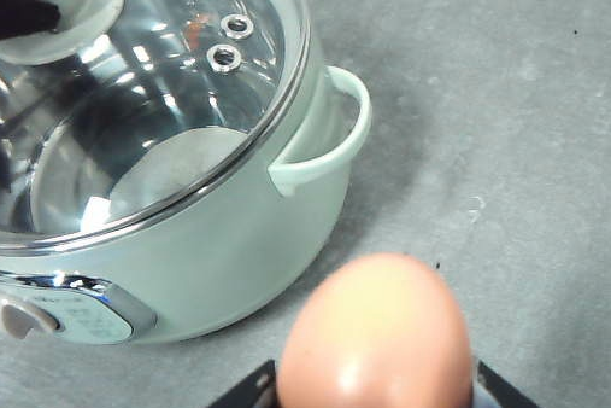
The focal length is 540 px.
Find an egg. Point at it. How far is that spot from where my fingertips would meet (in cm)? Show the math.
Where the fingertips would meet: at (371, 373), depth: about 13.4 cm
Egg: at (375, 372), depth: about 10.0 cm
Forward = object depth - fingertip depth = 10.0 - 13.4 = -3.4 cm
Right of the fingertips: about 0.1 cm
Down from the fingertips: about -0.7 cm
Distance = sqrt(forward^2 + right^2 + down^2) = sqrt((-3.4)^2 + 0.1^2 + (-0.7)^2) = 3.5 cm
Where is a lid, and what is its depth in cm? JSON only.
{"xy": [117, 112], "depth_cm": 41.0}
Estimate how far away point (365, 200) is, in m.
0.399
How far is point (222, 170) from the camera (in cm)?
25.0
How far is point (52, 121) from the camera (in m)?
0.391
